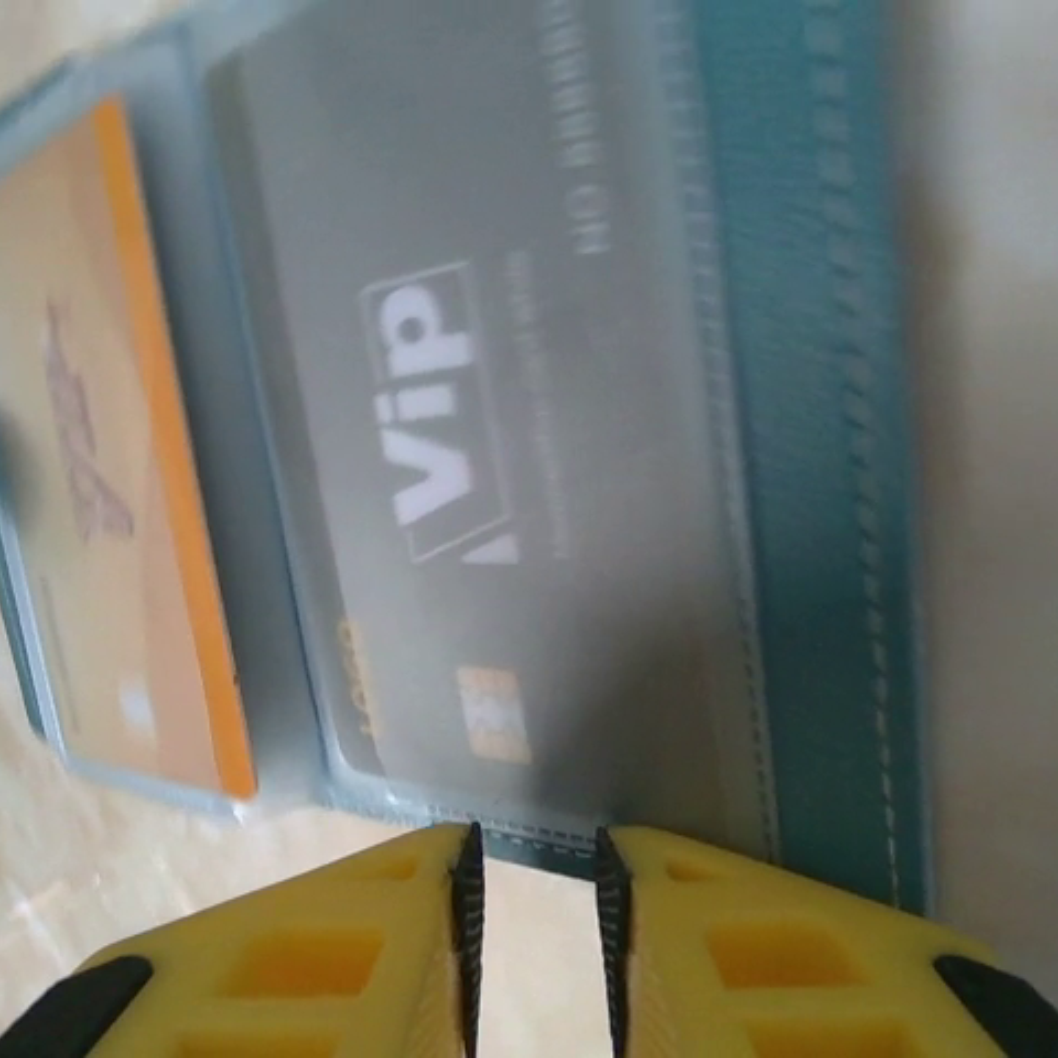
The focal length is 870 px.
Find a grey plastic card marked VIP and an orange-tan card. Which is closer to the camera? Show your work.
Grey plastic card marked VIP: at (499, 441), depth ≈ 9.0 cm
Orange-tan card: at (102, 441), depth ≈ 11.4 cm
Compare the depths: 9.0 < 11.4
Closer: grey plastic card marked VIP
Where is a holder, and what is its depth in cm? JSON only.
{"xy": [827, 441], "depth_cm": 7.2}
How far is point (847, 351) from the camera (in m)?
0.070
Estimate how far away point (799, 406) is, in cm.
7.3
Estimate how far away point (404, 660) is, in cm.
10.4
